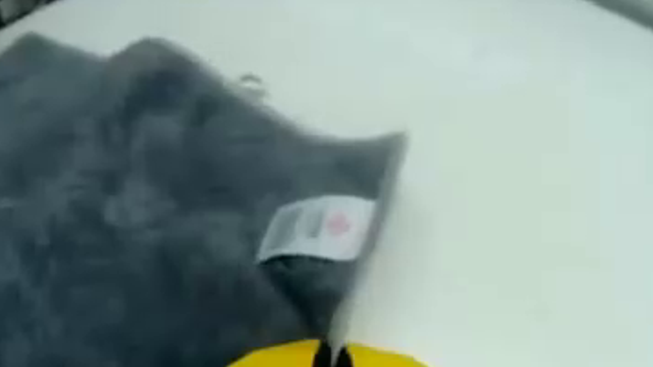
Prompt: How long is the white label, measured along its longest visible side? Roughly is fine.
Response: 4 centimetres

